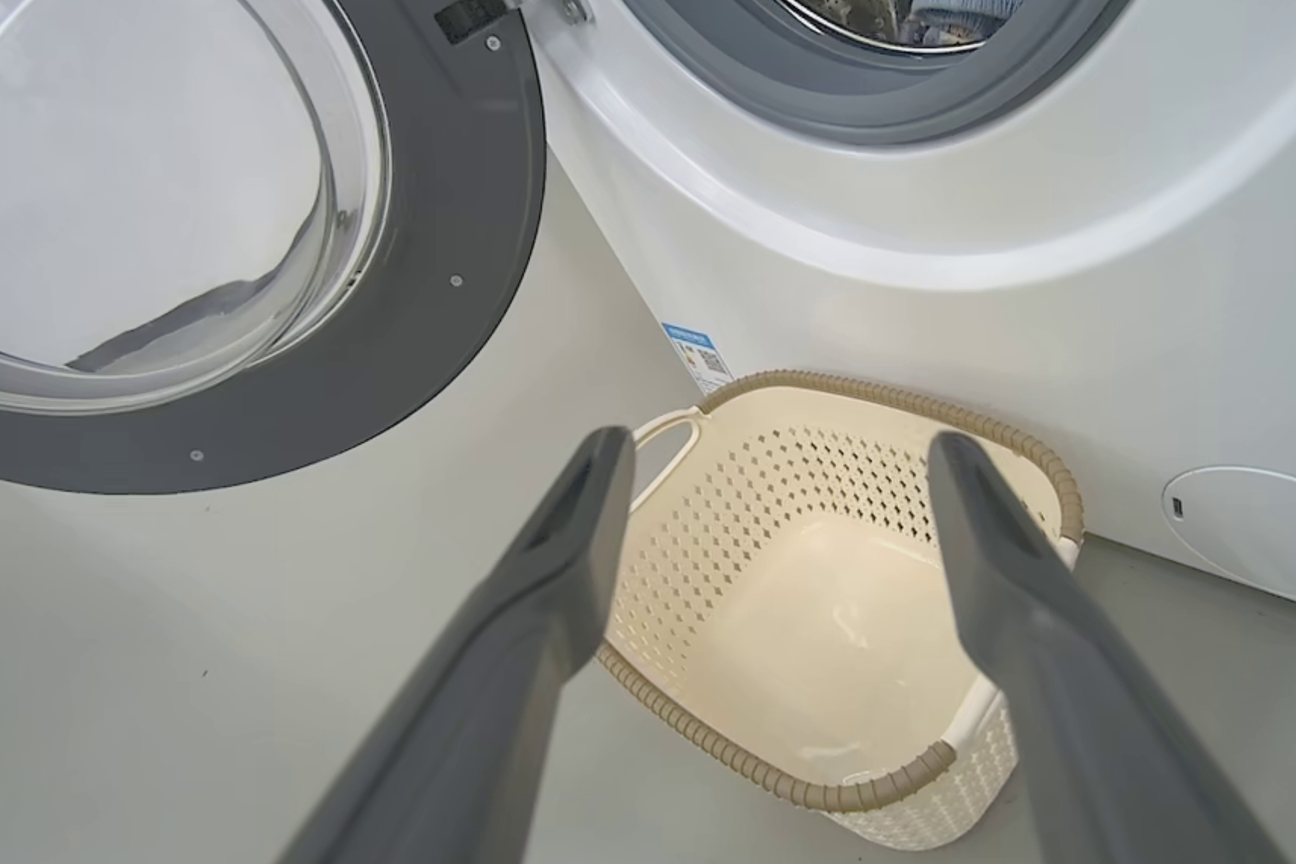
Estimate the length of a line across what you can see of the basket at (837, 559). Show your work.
True span ≈ 22.2 cm
Edges: (769, 792), (888, 387)
Span in pixels = √((888 - 769)² + (792 - 387)²) = 422 px
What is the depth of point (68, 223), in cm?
34.7
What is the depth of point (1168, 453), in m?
0.358
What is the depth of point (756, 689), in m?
0.497
